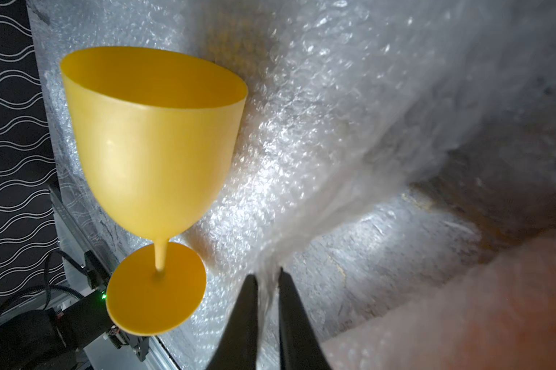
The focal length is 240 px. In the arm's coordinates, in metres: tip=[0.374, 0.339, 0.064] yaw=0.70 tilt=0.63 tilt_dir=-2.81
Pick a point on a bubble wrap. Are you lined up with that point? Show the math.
Bubble wrap: pixel (309, 106)
Spot straight below the gripper: (328, 228)
Error right in the picture ≈ -0.014 m
Error up in the picture ≈ 0.063 m
Picture right, in the arm's axes = (cos(yaw), sin(yaw)) = (cos(0.70), sin(0.70)) = (0.765, 0.644)
Picture up, in the arm's axes = (-sin(yaw), cos(yaw)) = (-0.644, 0.765)
Move = error right · picture right + error up · picture up = -0.014 · (0.765, 0.644) + 0.063 · (-0.644, 0.765) = (-0.051, 0.039) m
Goal = tip + move = (0.374, 0.339) + (-0.051, 0.039) = (0.323, 0.378) m
Distance to move = √((-0.051)² + 0.039²) = 0.064 m
Lined up (within 0.02 m)? 0.064 ≥ 0.02, so no
